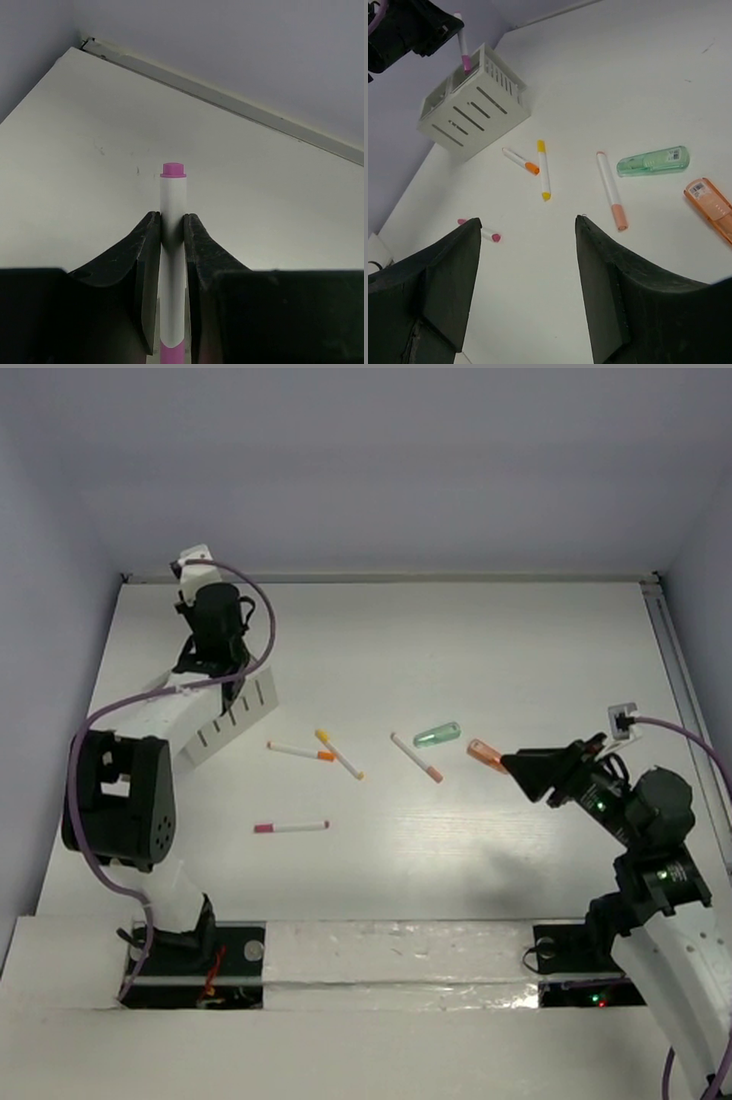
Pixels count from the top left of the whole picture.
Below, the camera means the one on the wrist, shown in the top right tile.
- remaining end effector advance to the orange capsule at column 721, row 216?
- ~72 mm
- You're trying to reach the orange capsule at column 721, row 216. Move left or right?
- right
